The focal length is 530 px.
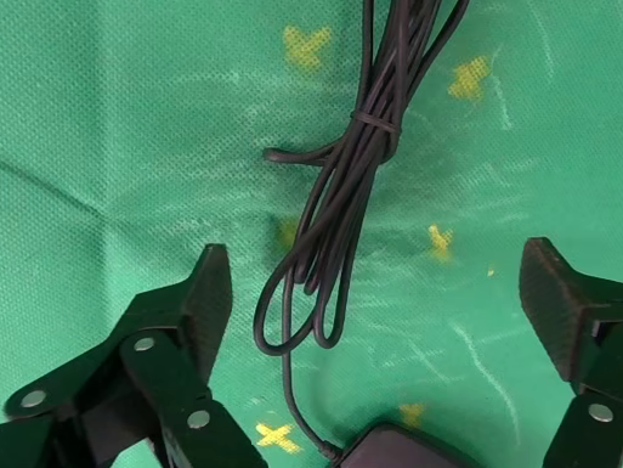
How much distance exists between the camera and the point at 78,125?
148mm

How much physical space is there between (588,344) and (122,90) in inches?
5.26

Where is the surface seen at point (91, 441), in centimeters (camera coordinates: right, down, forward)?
(-4.0, 3.8, 10.0)

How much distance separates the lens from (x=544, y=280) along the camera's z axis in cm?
13.5

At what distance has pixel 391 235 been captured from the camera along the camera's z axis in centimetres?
18.3

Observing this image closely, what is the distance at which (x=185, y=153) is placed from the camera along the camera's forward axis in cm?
15.7

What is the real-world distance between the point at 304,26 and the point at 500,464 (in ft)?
0.68

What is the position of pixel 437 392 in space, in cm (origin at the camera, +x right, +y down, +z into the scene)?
(5.2, 6.5, 21.4)

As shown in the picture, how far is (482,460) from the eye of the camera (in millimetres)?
235

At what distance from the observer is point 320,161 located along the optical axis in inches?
6.43

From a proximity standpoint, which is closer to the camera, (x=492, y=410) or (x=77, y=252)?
(x=77, y=252)

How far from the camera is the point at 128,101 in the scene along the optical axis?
149mm

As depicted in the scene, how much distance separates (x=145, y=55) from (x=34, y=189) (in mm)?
49

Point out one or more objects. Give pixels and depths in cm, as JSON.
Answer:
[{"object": "mouse", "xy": [395, 458], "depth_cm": 20.8}]

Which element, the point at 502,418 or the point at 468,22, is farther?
the point at 502,418

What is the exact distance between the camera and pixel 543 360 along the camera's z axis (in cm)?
22.1

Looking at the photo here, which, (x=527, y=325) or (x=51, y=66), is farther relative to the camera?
(x=527, y=325)

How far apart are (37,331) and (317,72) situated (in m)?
0.12
